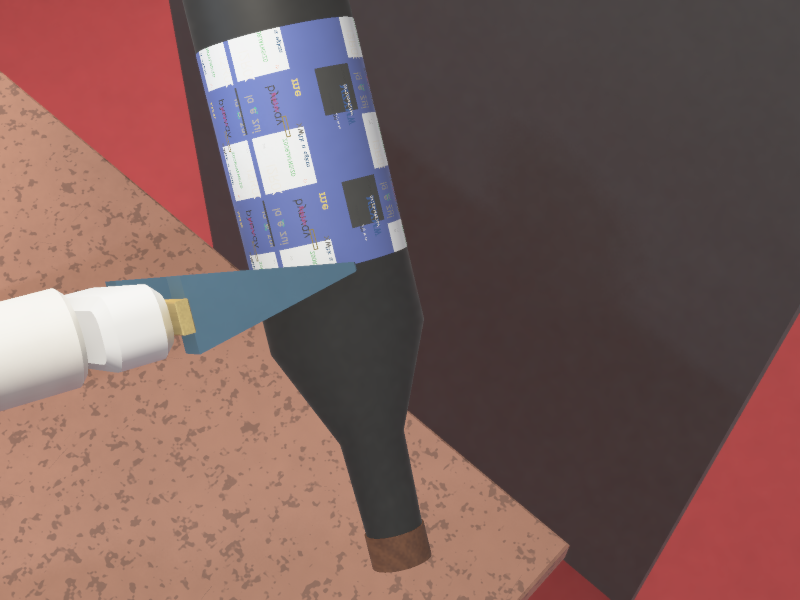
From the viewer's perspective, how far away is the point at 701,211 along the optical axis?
104.0cm

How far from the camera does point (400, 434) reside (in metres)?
0.63

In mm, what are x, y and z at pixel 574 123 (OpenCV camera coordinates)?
(145, -147, 1083)

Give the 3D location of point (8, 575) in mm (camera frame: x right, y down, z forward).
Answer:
(-271, 191, 904)

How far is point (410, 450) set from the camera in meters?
0.96

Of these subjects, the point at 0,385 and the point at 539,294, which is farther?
the point at 539,294

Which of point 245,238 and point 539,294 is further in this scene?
point 539,294

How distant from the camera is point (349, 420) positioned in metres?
0.61

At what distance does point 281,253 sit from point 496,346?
890 millimetres

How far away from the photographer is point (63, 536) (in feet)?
3.02

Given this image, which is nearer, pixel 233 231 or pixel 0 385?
pixel 0 385

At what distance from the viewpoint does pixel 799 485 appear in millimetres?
1813

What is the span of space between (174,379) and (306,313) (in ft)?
1.36

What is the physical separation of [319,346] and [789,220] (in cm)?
50.6

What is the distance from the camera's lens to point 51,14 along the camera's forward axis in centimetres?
222.0

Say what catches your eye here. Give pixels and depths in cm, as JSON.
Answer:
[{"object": "bottle", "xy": [318, 215], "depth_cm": 58.6}]

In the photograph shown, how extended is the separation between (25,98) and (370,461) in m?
0.64

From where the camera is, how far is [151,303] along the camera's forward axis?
53.1cm
